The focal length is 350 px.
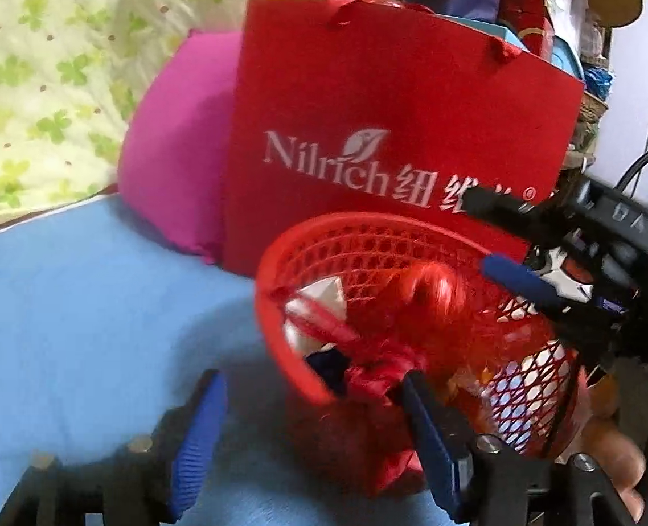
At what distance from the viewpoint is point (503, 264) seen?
0.650 feet

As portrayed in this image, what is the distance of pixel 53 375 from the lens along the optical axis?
0.243 m

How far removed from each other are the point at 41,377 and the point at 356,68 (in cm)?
39.7

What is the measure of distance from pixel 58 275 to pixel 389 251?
417 mm

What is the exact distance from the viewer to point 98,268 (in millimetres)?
396

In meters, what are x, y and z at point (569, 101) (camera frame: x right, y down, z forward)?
(0.233, -0.157, 0.243)

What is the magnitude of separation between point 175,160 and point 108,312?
0.212 meters

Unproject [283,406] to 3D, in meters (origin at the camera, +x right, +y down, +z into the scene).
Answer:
(-0.034, 0.121, 0.276)

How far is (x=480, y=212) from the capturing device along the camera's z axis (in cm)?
15.2

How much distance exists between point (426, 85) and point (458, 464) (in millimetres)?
265

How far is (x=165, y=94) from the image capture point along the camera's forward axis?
46.7 centimetres

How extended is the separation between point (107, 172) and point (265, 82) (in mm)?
618

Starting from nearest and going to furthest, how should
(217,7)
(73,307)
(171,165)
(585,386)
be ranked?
1. (585,386)
2. (73,307)
3. (171,165)
4. (217,7)

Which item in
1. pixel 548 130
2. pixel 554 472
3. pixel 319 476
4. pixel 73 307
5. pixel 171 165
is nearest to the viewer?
pixel 554 472

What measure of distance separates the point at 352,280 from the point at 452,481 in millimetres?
257

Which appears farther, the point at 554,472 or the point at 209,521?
the point at 209,521

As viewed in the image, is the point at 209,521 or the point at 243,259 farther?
the point at 243,259

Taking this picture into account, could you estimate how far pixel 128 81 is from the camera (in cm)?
67.7

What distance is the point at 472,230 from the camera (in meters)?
0.324

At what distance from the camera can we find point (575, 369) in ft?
0.619

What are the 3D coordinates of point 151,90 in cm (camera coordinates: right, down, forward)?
(-30.1, -31.4, 51.2)

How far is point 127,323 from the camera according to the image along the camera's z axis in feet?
1.063

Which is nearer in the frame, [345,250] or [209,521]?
[209,521]
